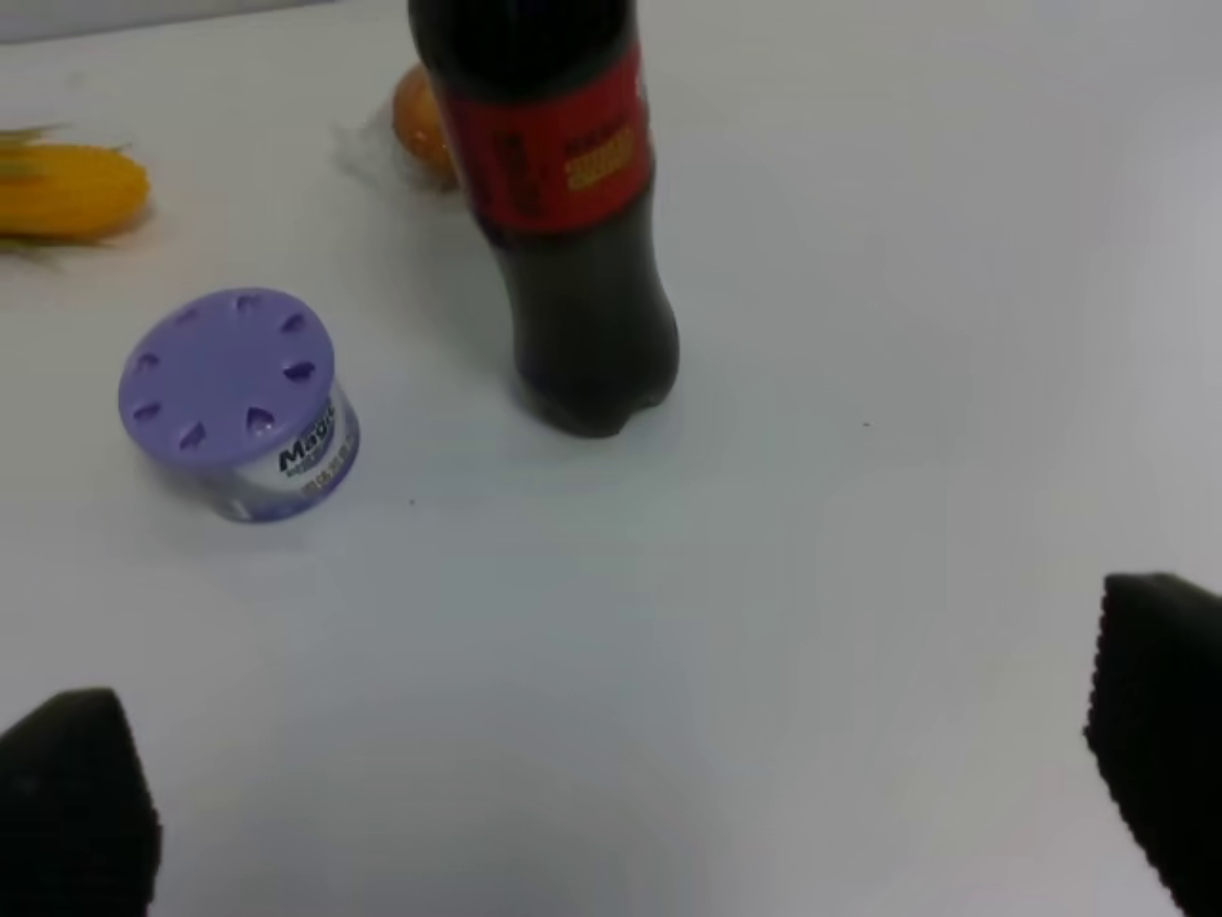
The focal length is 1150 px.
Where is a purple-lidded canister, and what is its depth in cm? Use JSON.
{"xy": [231, 400], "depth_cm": 41.9}
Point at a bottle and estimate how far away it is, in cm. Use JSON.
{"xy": [537, 77], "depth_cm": 29.8}
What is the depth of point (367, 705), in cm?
40.0
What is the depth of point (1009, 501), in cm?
41.7
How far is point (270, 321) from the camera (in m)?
0.44
